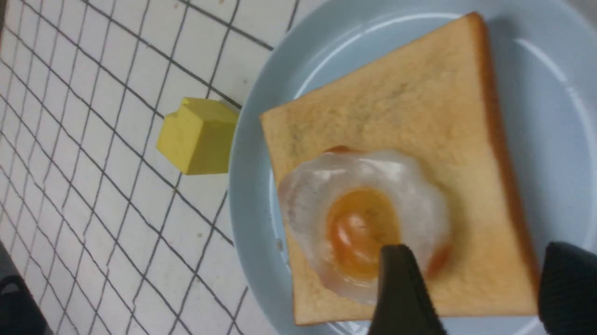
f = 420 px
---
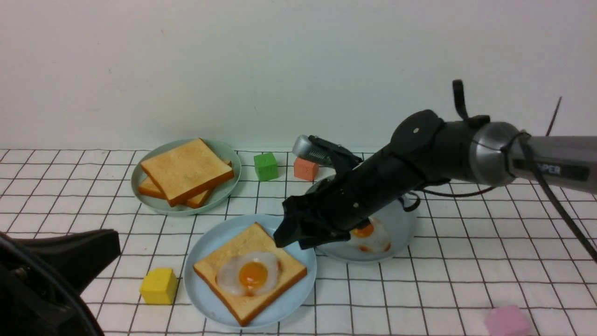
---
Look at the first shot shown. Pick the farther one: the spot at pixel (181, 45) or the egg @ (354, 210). Checking the spot at pixel (181, 45) against the egg @ (354, 210), the farther from the camera turns out to be the spot at pixel (181, 45).
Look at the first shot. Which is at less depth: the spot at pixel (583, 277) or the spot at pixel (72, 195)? For the spot at pixel (583, 277) versus the spot at pixel (72, 195), closer to the camera is the spot at pixel (583, 277).
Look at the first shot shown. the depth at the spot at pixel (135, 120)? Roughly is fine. The camera is separated from the spot at pixel (135, 120) by 34 cm.
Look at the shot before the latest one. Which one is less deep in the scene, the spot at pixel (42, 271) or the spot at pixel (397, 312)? Looking at the spot at pixel (42, 271) and the spot at pixel (397, 312), the camera sits closer to the spot at pixel (397, 312).
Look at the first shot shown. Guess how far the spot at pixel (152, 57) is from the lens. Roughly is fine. The camera's distance to the spot at pixel (152, 57) comes out to 32 cm.
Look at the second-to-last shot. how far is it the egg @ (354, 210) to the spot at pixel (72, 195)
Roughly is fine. As the crow flies, the egg @ (354, 210) to the spot at pixel (72, 195) is 33 cm.
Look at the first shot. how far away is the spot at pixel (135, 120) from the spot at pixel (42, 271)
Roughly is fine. The estimated distance from the spot at pixel (135, 120) to the spot at pixel (42, 271) is 24 cm.
